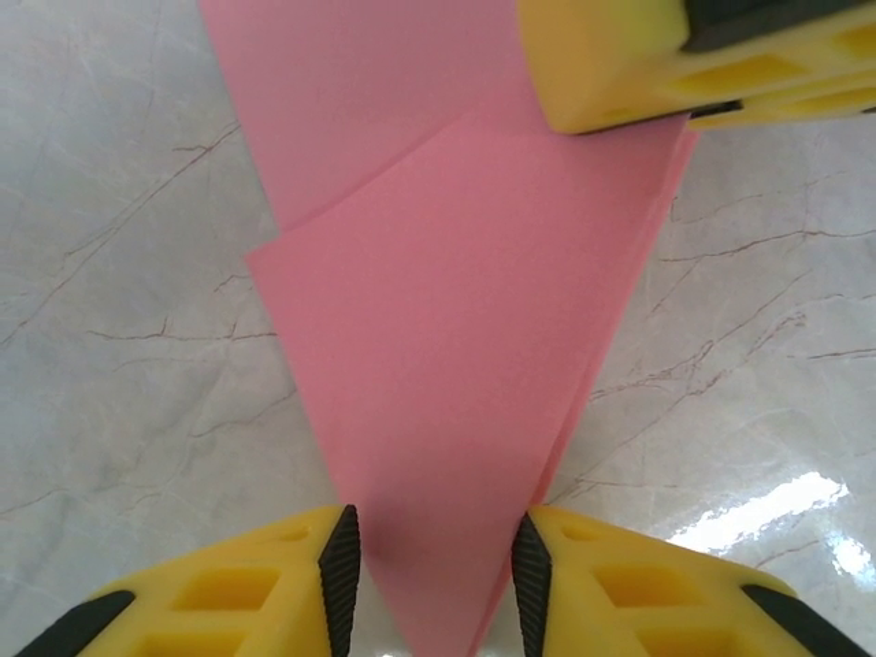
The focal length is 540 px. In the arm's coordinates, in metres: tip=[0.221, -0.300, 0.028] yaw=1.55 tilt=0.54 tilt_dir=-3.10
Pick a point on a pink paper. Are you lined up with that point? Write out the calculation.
Pink paper: at (445, 308)
Going straight down, the gripper lands at: (436, 519)
Offset right in the picture ≈ 0.002 m
Offset up in the picture ≈ 0.040 m
Picture right, in the arm's axes = (cos(yaw), sin(yaw)) = (cos(1.55), sin(1.55)) = (0.021, 1.000)
Picture up, in the arm's axes = (-sin(yaw), cos(yaw)) = (-1.000, 0.021)
Move = offset right · picture right + offset up · picture up = 0.002 · (0.021, 1.000) + 0.040 · (-1.000, 0.021) = (-0.040, 0.003) m
Target = tip + move = (0.221, -0.300) + (-0.040, 0.003) = (0.181, -0.297) m
Distance to move = √((-0.040)² + 0.003²) = 0.040 m
Lined up (within 0.02 m)? 0.040 ≥ 0.02, so no
